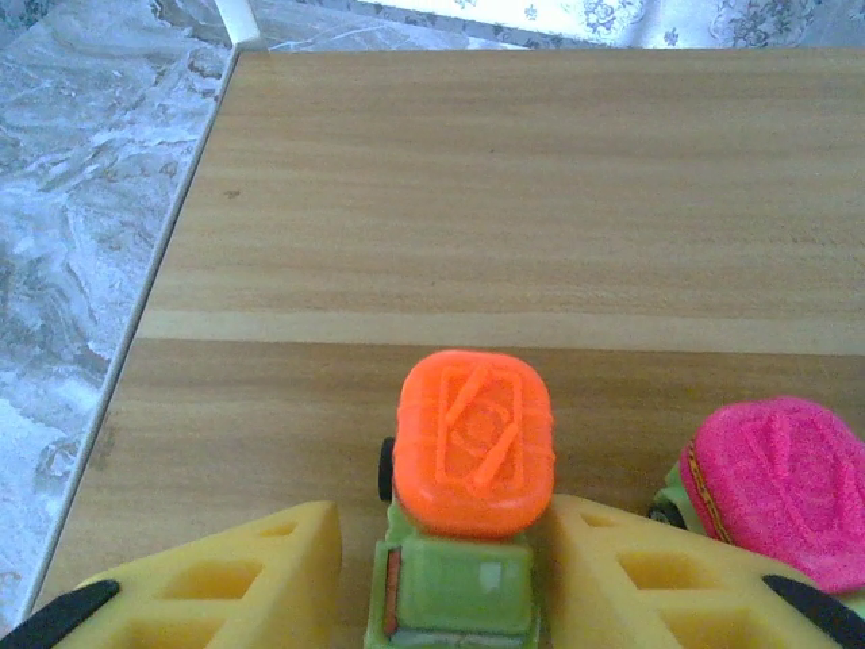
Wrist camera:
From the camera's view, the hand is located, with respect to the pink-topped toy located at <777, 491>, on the left.
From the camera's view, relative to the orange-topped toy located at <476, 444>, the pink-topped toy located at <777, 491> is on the right.
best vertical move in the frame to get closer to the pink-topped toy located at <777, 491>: up
